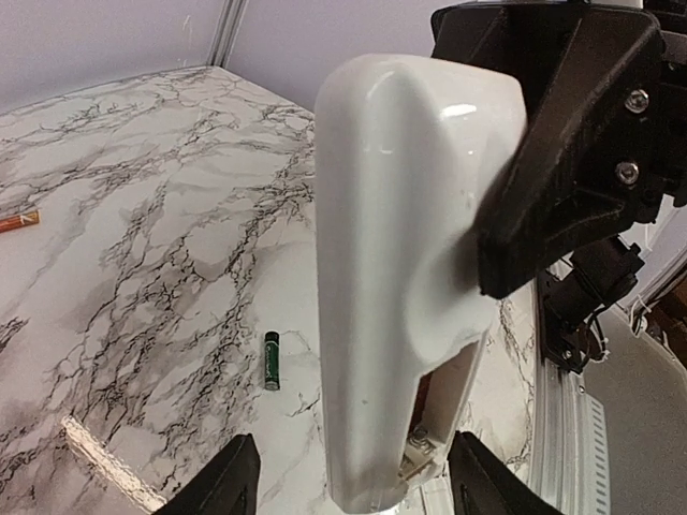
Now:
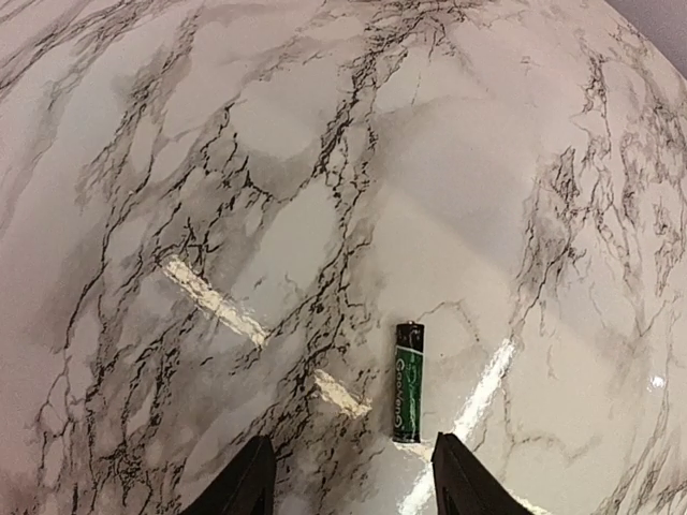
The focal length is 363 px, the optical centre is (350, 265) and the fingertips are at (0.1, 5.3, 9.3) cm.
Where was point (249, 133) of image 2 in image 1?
[194, 250]
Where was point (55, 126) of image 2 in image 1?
[83, 224]
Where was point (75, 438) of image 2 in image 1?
[82, 378]
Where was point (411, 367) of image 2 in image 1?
[272, 350]
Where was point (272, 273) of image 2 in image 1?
[204, 310]
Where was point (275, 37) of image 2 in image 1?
[207, 205]
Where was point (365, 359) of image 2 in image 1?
[249, 350]
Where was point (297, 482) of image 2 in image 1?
[213, 407]
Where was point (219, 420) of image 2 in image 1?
[173, 372]
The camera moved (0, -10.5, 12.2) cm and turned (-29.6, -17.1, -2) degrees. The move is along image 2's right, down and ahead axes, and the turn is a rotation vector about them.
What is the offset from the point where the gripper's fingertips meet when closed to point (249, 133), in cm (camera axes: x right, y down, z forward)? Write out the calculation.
In image 1: (194, 250)
Lens distortion: too large to triangulate
Depth ≈ 14.1 cm
Right of the camera ≈ -4.2 cm
Down from the camera ≈ -5.5 cm
From the fingertips = (right, down, depth) - fingertips = (-4.2, -5.5, 14.1) - (0.1, 5.3, 9.3) = (-4.3, -10.8, 4.8) cm
Between the fingers? no
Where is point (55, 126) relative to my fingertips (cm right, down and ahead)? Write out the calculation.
In image 1: (83, 224)
Lens distortion: noticeable, but triangulation still works here
Without the rotation = (83, 224) rotated by (29.6, 17.1, 2) degrees = (194, 19)
Shift in x = 194 - 55 = 139 px
Pixels from centre = 194 - 350 = -156 px
Depth = (focal length × move right - pixels from centre × move ahead) / shift = (363 × 0 - (-156) × 12.2) / 139 = (0 - (-1903.2)) / 139 = 1903.2 / 139 = 13.7 cm
Right of the camera ≈ -15.5 cm
Down from the camera ≈ -7.3 cm
From the fingertips = (right, down, depth) - fingertips = (-15.5, -7.3, 13.7) - (0.1, 5.3, 9.3) = (-15.6, -12.6, 4.4) cm
Between the fingers? no
